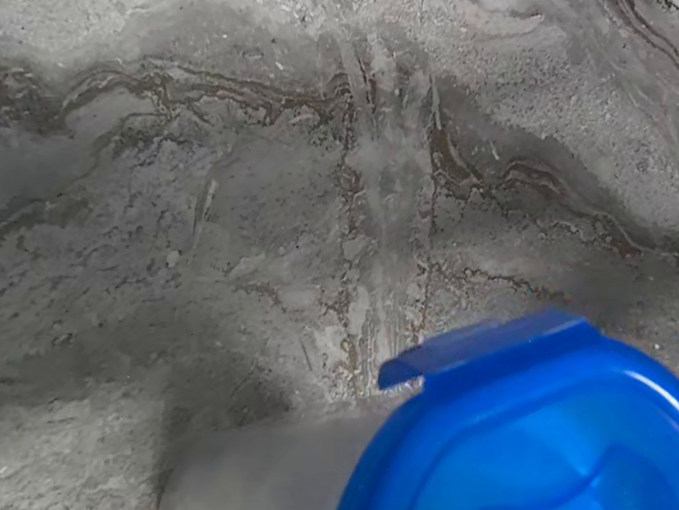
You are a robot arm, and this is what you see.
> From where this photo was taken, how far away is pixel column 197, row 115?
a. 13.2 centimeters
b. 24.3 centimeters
b
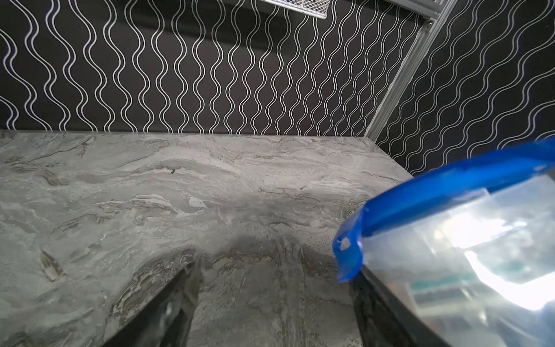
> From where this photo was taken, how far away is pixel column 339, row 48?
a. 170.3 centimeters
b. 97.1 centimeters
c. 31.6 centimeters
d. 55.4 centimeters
d
